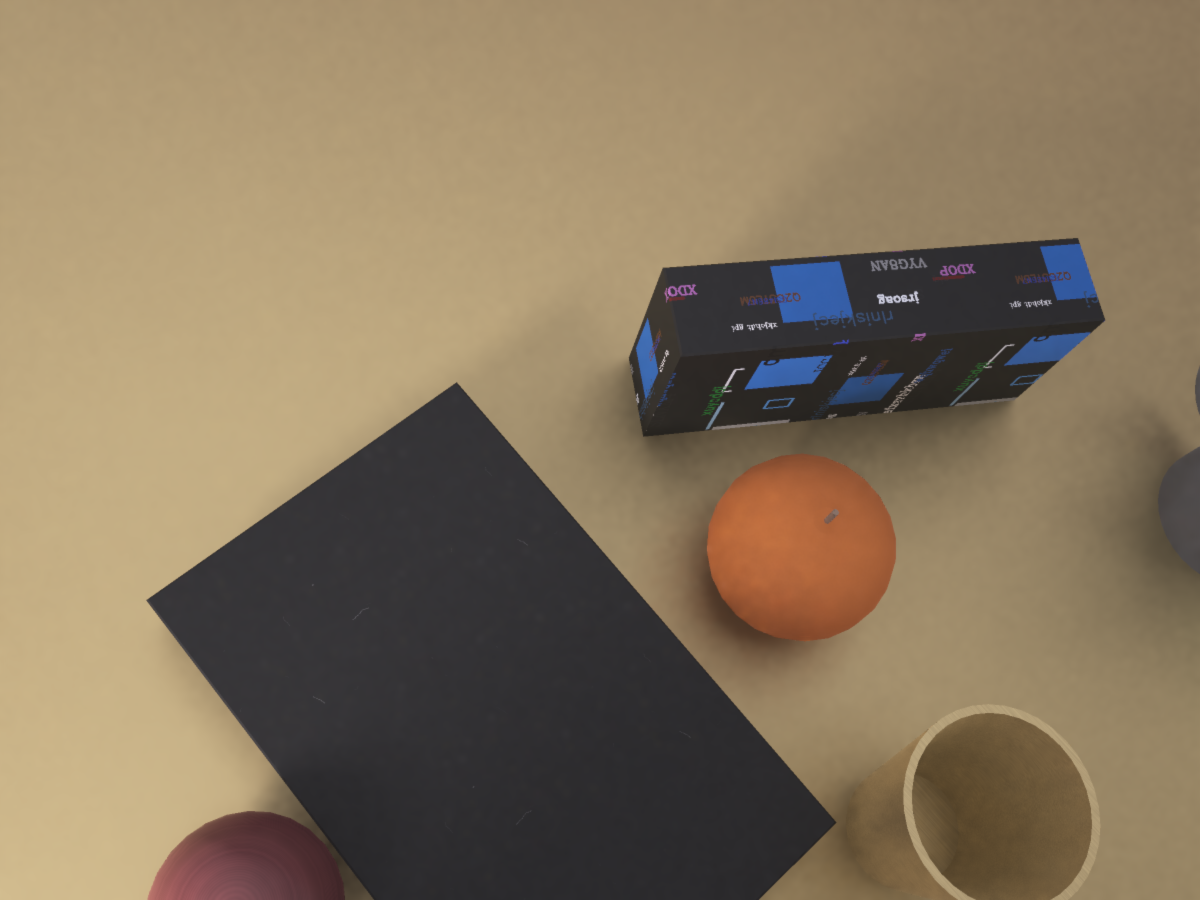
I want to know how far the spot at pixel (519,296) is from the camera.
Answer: 56.2 cm
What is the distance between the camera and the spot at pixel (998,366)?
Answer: 53.3 cm
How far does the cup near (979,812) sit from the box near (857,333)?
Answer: 19.6 cm
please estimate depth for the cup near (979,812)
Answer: 48.3 cm
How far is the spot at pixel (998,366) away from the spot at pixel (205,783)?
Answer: 37.0 cm
